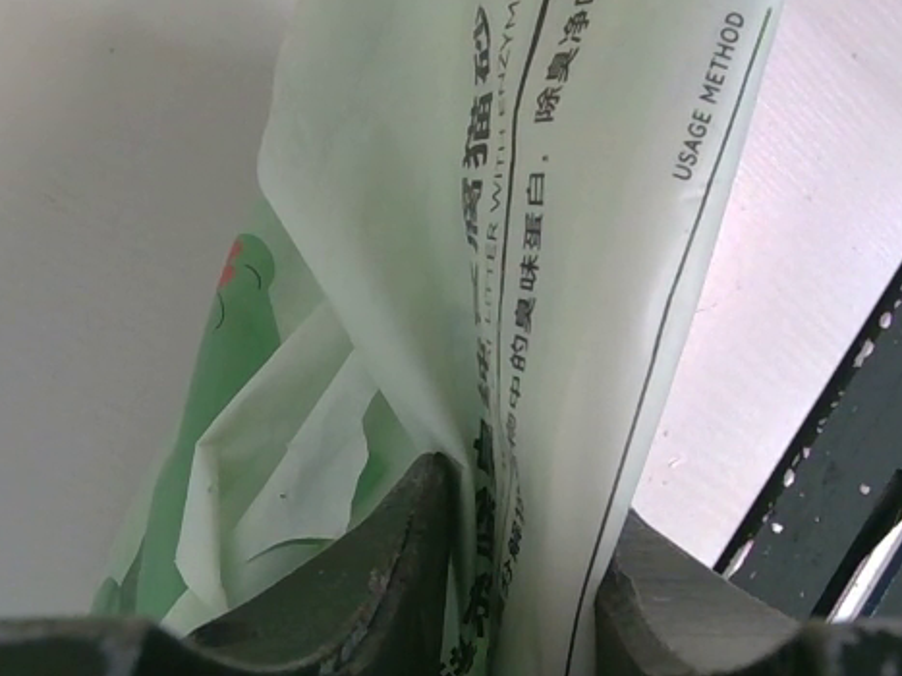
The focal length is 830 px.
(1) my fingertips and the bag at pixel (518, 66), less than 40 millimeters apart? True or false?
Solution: False
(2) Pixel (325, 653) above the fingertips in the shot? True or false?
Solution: False
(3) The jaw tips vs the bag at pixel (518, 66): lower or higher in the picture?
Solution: Lower
